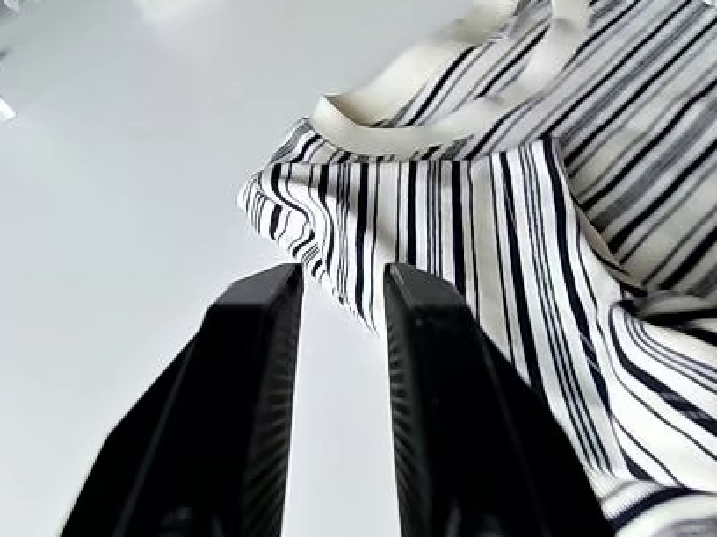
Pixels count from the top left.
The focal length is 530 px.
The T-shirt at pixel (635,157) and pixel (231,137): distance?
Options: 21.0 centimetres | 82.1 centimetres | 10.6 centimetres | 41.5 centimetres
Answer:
21.0 centimetres
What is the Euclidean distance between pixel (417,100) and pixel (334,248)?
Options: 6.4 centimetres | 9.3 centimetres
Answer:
9.3 centimetres
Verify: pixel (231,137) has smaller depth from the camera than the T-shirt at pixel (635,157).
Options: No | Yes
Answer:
No
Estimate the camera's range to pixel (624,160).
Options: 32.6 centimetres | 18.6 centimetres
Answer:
18.6 centimetres
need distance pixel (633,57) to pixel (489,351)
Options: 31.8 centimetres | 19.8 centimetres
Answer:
19.8 centimetres
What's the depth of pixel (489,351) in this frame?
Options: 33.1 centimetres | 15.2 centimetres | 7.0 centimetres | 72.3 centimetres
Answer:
7.0 centimetres
